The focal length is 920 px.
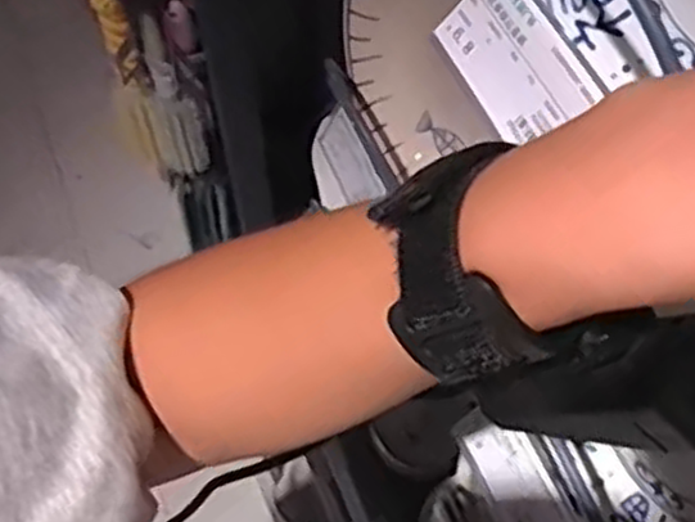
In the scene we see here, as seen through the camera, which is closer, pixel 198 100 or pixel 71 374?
pixel 71 374

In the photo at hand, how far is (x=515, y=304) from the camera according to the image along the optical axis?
0.716 ft

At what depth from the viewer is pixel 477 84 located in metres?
0.335

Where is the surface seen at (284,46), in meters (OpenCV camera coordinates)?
(-0.057, -0.195, 0.825)

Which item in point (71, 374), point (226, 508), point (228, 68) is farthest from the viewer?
point (226, 508)

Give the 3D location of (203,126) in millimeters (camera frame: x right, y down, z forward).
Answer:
(-139, -132, 899)

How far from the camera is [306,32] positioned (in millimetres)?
817

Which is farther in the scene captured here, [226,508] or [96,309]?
[226,508]

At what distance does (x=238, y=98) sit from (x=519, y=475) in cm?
50.1

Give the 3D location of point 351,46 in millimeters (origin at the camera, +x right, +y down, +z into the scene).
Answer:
(3, -155, 652)

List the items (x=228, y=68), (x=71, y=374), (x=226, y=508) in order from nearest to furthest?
(x=71, y=374) → (x=228, y=68) → (x=226, y=508)

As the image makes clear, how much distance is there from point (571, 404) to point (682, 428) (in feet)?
0.101

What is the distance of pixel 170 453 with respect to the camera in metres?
0.334

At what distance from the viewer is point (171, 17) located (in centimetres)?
77.3

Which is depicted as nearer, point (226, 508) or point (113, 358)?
point (113, 358)

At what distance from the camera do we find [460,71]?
0.340 metres

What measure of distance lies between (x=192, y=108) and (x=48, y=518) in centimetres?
64.1

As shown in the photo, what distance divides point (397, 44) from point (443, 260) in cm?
43.6

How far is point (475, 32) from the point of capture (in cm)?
33.0

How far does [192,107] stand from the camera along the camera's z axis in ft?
2.890

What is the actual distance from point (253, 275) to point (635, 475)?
0.289m

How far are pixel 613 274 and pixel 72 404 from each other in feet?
0.584

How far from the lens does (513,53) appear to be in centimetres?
31.9
